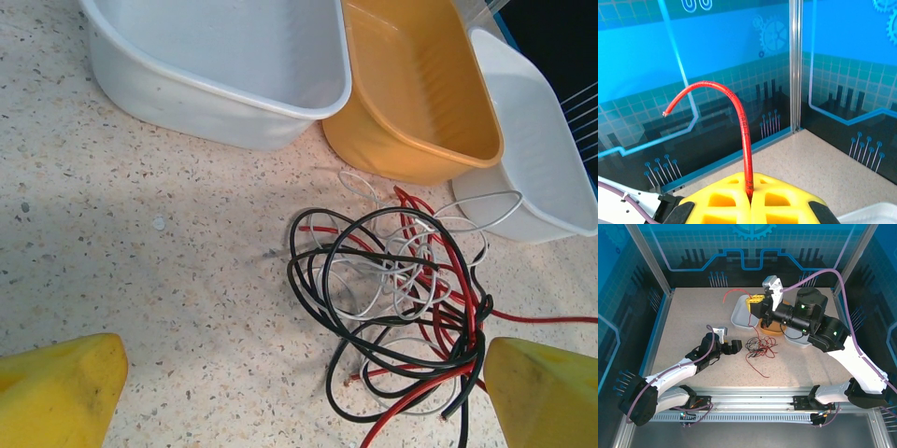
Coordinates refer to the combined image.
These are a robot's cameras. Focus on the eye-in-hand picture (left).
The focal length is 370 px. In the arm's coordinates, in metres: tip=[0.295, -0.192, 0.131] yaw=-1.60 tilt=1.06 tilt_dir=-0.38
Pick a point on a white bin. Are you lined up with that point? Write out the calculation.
White bin: at (215, 56)
Going straight down, the gripper lands at: (185, 383)
Gap right in the picture ≈ -0.015 m (measured parallel to the ground, though from here the point appears right of the landing spot)
Gap up in the picture ≈ 0.230 m
Picture right, in the arm's axes = (cos(yaw), sin(yaw)) = (cos(-1.60), sin(-1.60)) = (-0.029, -1.000)
Picture up, in the arm's axes = (-sin(yaw), cos(yaw)) = (1.000, -0.029)
Move = gap right × picture right + gap up × picture up = -0.015 × (-0.029, -1.000) + 0.230 × (1.000, -0.029) = (0.230, 0.008) m
Goal = tip + move = (0.295, -0.192) + (0.230, 0.008) = (0.525, -0.184) m
Length of the move = √(0.230² + 0.008²) = 0.230 m
Lined up (within 0.02 m)? 0.230 ≥ 0.02, so no
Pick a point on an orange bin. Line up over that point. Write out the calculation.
Orange bin: at (420, 84)
Going straight down, the gripper lands at: (185, 383)
Gap right in the picture ≈ 0.205 m
Gap up in the picture ≈ 0.311 m
Picture right, in the arm's axes = (cos(yaw), sin(yaw)) = (cos(-1.60), sin(-1.60)) = (-0.029, -1.000)
Picture up, in the arm's axes = (-sin(yaw), cos(yaw)) = (1.000, -0.029)
Move = gap right × picture right + gap up × picture up = 0.205 × (-0.029, -1.000) + 0.311 × (1.000, -0.029) = (0.305, -0.214) m
Goal = tip + move = (0.295, -0.192) + (0.305, -0.214) = (0.600, -0.406) m
Length of the move = √(0.305² + (-0.214)²) = 0.373 m
Already lined up (within 0.02 m)? 0.373 ≥ 0.02, so no
